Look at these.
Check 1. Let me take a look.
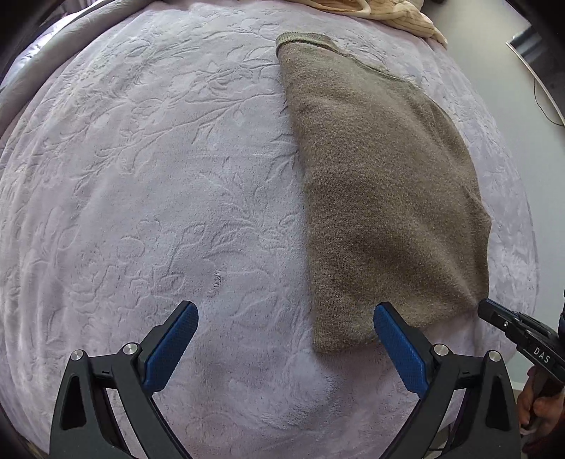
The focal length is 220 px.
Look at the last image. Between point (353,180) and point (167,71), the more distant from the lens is point (167,71).
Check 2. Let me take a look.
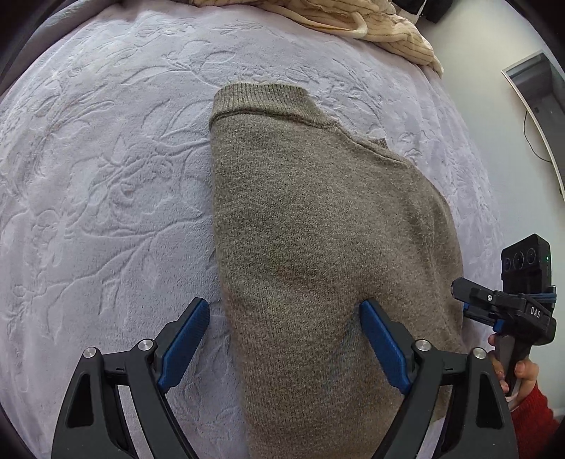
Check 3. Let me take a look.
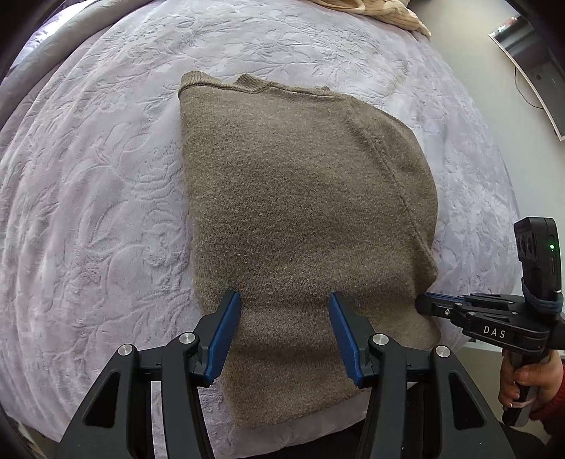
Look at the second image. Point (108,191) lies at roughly 10.0 centimeters from the camera.
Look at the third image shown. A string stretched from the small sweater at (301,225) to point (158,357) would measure 10.7 centimeters.
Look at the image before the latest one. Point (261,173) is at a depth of 9.8 centimeters.
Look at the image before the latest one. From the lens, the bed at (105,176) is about 10.0 centimeters away.
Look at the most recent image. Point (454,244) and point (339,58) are 30.5 centimeters apart.
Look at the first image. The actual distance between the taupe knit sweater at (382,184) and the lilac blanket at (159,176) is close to 15.6 centimeters.
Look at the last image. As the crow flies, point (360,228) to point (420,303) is 9.9 centimeters.
